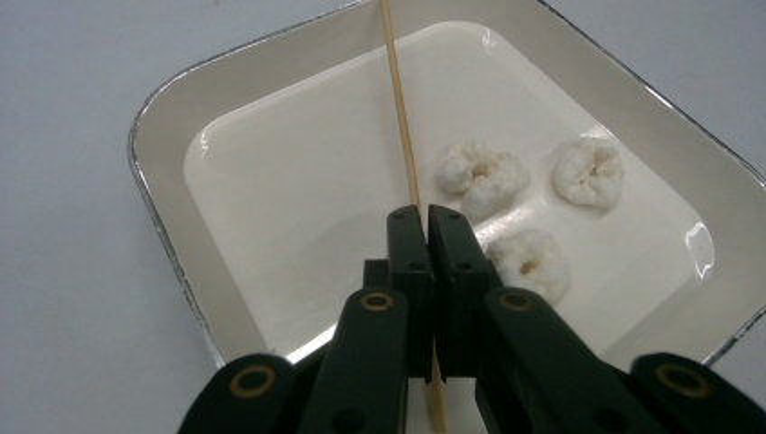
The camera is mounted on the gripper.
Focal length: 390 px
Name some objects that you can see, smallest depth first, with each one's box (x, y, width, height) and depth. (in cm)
1. white cotton ball: [488, 230, 83, 74]; 10.6 cm
2. white cotton ball: [435, 143, 94, 76]; 11.9 cm
3. white cotton ball: [553, 137, 72, 71]; 12.6 cm
4. white enamel tray: [130, 0, 636, 369]; 12.9 cm

